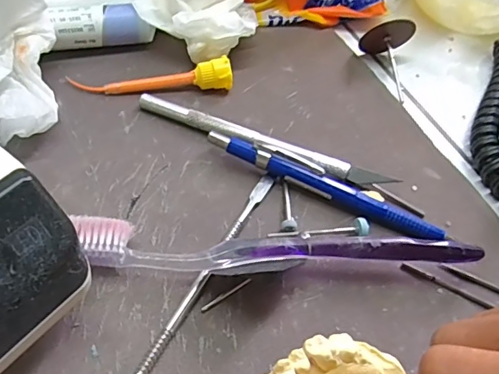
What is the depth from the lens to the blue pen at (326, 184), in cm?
23.8
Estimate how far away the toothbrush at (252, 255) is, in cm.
21.3
